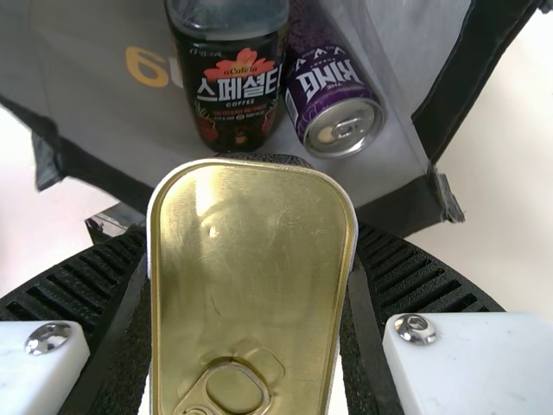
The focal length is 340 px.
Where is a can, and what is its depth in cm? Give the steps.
Location: (333, 99)
Endpoints: (285, 100), (353, 58)
Apparent span = √((353 - 285)² + (100 - 58)²) = 80 px
Actual span ≈ 5.1 cm
Distance from the camera = focal length × actual span / apparent span = 340 × 5.1 / 80 = 21.7 cm
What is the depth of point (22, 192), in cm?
28.6
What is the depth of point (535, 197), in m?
0.261
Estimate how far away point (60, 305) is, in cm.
7.5
